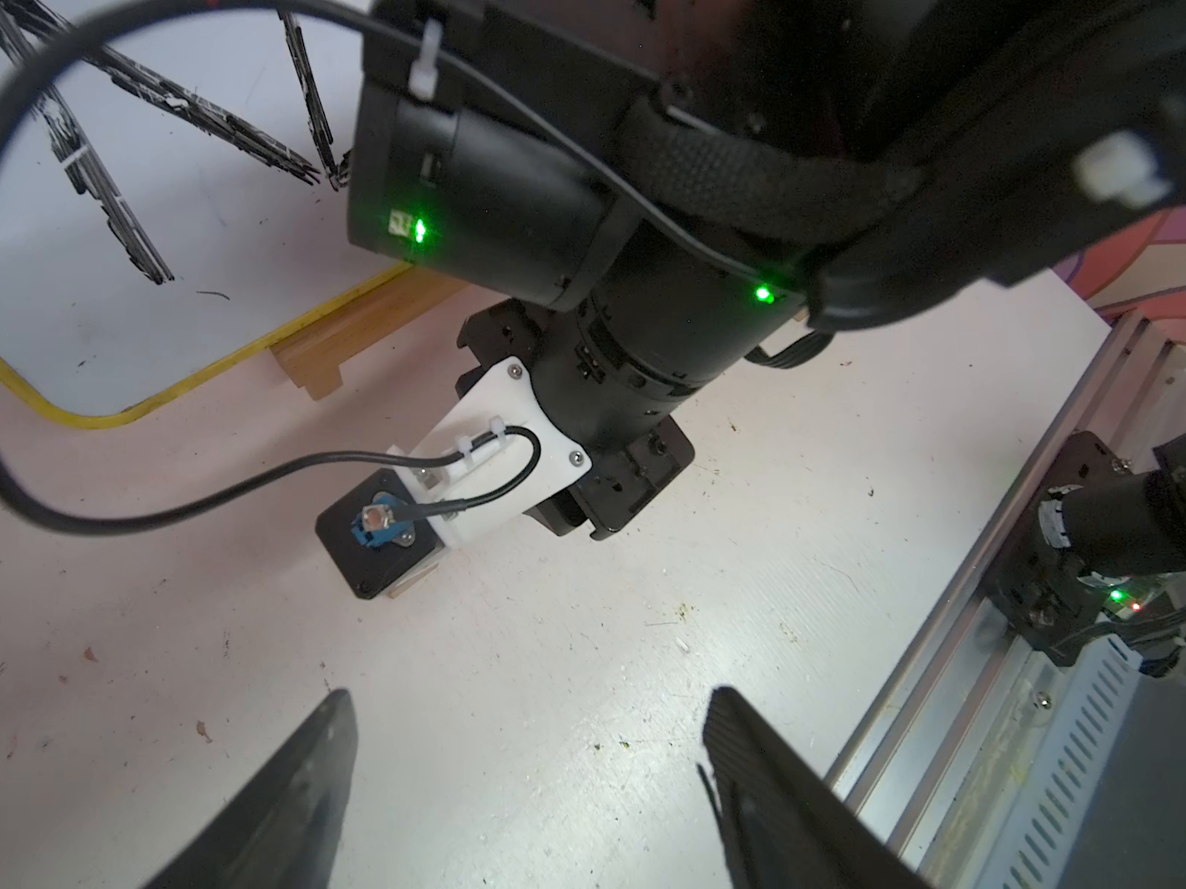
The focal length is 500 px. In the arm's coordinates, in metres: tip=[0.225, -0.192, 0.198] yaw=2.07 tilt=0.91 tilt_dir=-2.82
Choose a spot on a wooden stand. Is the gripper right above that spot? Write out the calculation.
Wooden stand: at (314, 353)
Going straight down, the gripper lands at: (452, 690)
Error right in the image ≈ -0.082 m
Error up in the image ≈ 0.147 m
Image right, in the arm's axes = (cos(yaw), sin(yaw)) = (cos(2.07), sin(2.07)) = (-0.479, 0.878)
Image up, in the arm's axes = (-sin(yaw), cos(yaw)) = (-0.878, -0.479)
Move = error right × image right + error up × image up = -0.082 × (-0.479, 0.878) + 0.147 × (-0.878, -0.479) = (-0.090, -0.142) m
Target = tip + move = (0.225, -0.192) + (-0.090, -0.142) = (0.135, -0.334) m
Length of the move = √((-0.090)² + (-0.142)²) = 0.168 m
Lined up (within 0.02 m)? 0.168 ≥ 0.02, so no
